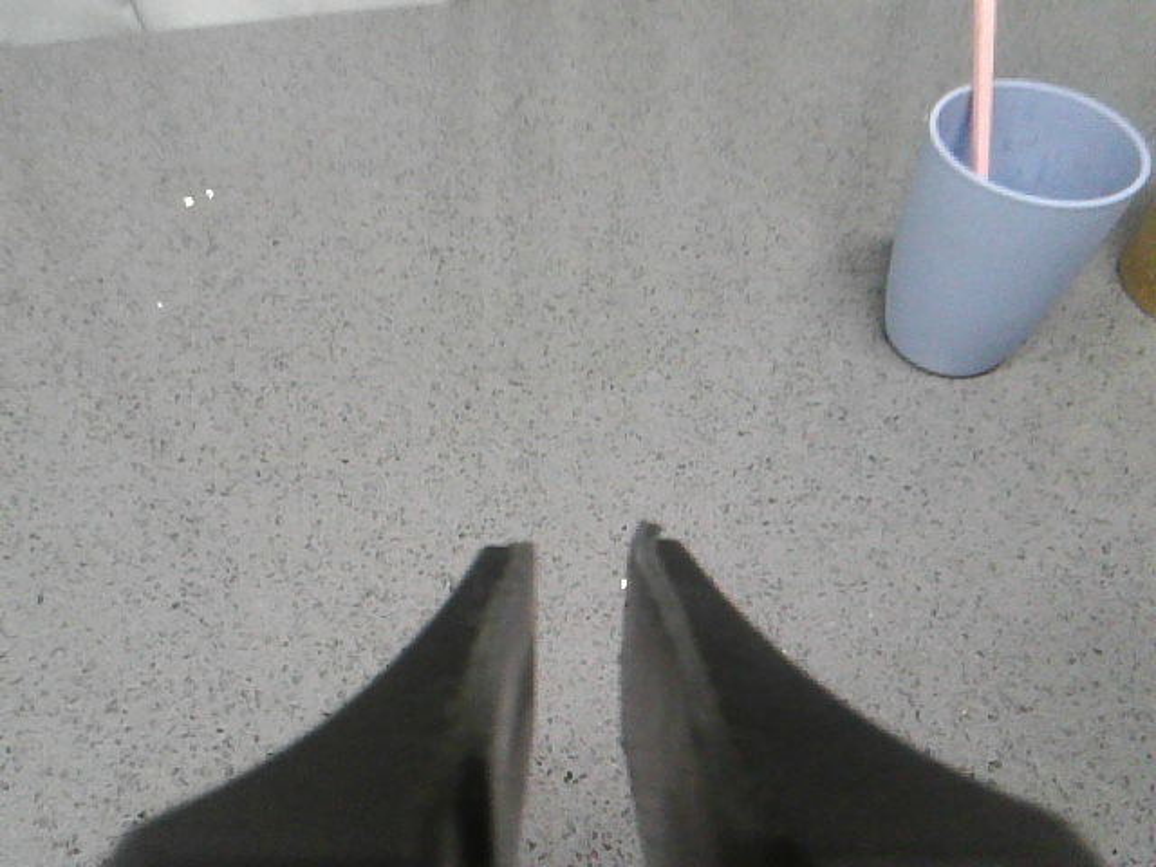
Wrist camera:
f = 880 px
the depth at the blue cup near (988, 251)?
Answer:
Approx. 328 mm
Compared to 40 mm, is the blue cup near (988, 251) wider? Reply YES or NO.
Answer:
YES
